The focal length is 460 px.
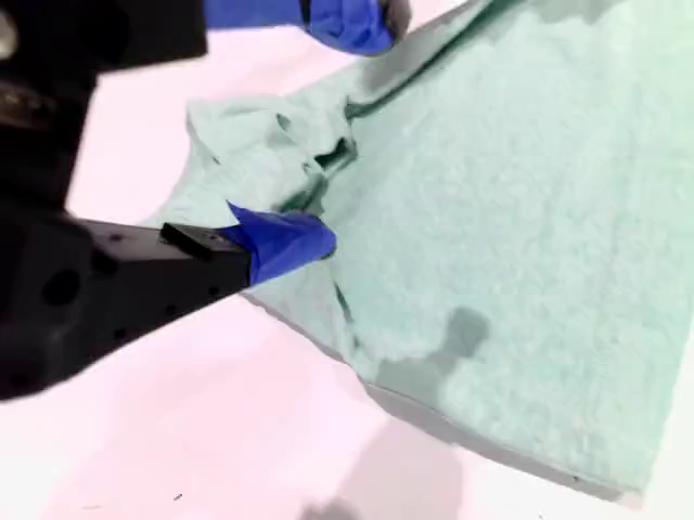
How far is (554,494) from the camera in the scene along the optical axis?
134 mm

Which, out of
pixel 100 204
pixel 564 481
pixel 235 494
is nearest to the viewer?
pixel 564 481

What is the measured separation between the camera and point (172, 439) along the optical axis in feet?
0.70

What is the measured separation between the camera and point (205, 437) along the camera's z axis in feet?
0.67

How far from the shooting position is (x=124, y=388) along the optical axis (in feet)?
0.81

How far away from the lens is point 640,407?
128mm

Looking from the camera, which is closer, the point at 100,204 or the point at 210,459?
the point at 210,459

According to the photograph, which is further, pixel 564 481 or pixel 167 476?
pixel 167 476

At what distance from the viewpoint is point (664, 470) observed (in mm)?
124

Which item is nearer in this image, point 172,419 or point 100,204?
point 172,419

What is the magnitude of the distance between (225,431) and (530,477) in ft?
0.41

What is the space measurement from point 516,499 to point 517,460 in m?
0.01

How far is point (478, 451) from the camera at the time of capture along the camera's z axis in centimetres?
14.8

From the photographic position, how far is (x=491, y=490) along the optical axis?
0.469 ft

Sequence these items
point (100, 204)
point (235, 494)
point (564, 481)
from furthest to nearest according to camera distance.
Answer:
1. point (100, 204)
2. point (235, 494)
3. point (564, 481)

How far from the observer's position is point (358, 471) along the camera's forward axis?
6.51 inches

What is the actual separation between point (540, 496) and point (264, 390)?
0.371 feet

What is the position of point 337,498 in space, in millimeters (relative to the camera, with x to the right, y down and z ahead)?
(-12, 96, 166)

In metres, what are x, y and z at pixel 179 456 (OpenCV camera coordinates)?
(-0.084, 0.100, 0.209)

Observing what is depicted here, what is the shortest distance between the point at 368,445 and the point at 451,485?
0.03 meters

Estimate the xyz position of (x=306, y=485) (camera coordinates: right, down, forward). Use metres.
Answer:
(-0.024, 0.095, 0.173)

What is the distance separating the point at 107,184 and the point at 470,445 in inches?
12.36

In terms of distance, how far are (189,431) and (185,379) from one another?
26mm
